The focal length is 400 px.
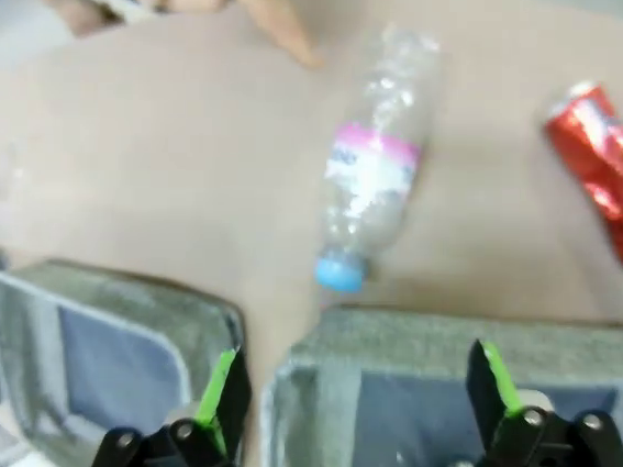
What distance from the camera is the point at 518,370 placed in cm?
18.1

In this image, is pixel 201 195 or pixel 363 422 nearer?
pixel 363 422

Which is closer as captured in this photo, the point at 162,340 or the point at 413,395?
the point at 162,340

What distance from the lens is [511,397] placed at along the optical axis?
0.319ft

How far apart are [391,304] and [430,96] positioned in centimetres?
14.5

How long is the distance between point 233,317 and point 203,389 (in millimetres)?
69

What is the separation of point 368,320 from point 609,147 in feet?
0.617

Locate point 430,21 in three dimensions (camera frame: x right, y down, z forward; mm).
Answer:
(85, -156, 258)

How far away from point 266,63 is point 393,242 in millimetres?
171

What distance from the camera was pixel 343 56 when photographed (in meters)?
0.281

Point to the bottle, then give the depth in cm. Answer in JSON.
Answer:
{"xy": [374, 164], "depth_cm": 22.6}

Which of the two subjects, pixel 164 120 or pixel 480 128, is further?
pixel 164 120

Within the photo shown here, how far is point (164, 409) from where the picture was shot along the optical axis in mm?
352

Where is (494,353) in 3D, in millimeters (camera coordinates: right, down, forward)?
(59, 38, 117)

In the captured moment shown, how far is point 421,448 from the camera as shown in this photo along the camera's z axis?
274 millimetres

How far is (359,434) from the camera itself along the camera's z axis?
28.7 cm

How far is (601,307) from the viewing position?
231mm

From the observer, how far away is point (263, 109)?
30.3 cm
